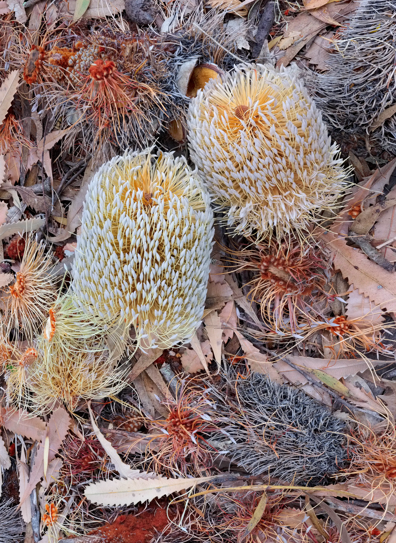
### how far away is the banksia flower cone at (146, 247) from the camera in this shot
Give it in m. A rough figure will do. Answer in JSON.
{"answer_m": 0.27}

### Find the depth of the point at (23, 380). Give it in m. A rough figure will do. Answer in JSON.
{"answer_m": 0.32}

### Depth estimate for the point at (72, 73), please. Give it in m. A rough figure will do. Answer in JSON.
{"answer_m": 0.30}

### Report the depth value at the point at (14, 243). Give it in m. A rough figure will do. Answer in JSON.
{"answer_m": 0.35}

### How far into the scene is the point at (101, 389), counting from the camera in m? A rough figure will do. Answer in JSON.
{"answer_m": 0.33}

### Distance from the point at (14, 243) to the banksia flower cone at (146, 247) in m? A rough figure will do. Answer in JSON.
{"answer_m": 0.12}

